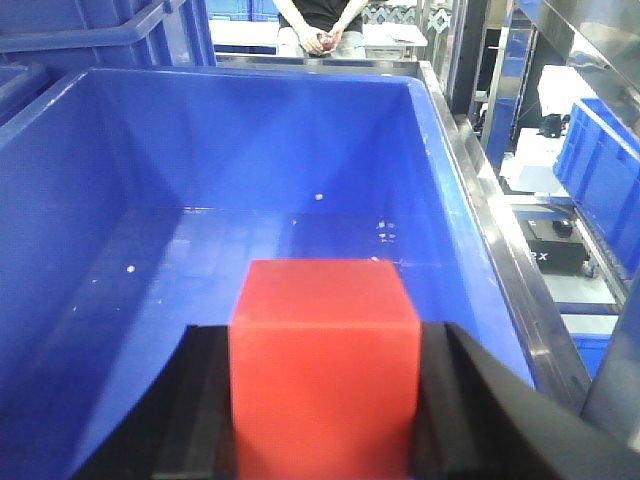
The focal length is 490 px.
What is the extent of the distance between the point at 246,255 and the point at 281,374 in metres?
0.452

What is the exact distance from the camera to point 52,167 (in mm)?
435

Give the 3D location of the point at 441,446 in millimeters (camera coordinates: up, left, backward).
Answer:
(-33, -18, -75)

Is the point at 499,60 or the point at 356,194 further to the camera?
the point at 499,60

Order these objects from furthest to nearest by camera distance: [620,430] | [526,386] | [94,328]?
1. [94,328]
2. [620,430]
3. [526,386]

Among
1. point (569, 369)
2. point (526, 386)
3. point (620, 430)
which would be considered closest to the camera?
point (526, 386)

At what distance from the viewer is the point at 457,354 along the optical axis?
92mm

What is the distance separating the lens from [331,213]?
58.9 centimetres

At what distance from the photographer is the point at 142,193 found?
1.912 feet

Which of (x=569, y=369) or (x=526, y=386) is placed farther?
(x=569, y=369)

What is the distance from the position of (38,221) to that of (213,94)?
0.674 ft

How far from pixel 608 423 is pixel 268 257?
338 millimetres

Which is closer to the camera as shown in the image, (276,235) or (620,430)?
(620,430)

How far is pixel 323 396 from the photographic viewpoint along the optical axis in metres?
0.083

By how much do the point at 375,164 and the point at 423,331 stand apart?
46.0cm

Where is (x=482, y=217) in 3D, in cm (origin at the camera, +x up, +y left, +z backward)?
(0.6, -17.7, -53.9)

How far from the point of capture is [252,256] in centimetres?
52.7

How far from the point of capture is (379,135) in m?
0.531

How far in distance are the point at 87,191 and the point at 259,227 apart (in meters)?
0.180

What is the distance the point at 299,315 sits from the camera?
0.083m

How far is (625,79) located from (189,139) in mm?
453

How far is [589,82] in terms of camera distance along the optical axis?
57.5 centimetres

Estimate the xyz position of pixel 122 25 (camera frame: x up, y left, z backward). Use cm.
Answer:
(20.3, 20.1, -51.3)
